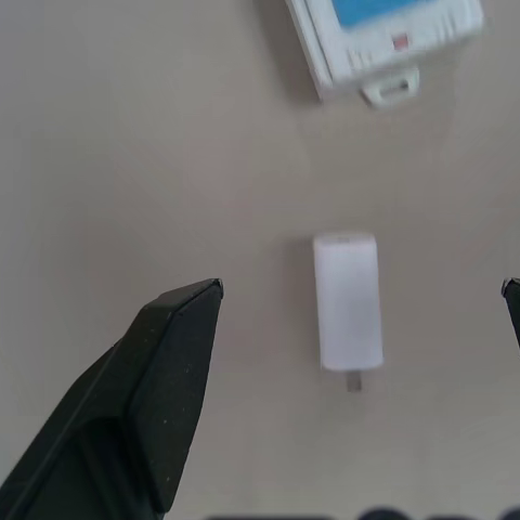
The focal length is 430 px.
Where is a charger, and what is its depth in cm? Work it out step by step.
Pixel: (349, 302)
Endpoints: (318, 314), (380, 310)
Span in the image = √((380 - 318)² + (314 - 310)²) = 62 px
Real span ≈ 2.2 cm
Depth = focal length × real span / span in the image = 430 × 2.2 / 62 = 15.3 cm
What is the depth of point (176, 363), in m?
0.072
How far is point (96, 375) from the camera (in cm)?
6.3
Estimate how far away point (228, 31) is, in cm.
16.3
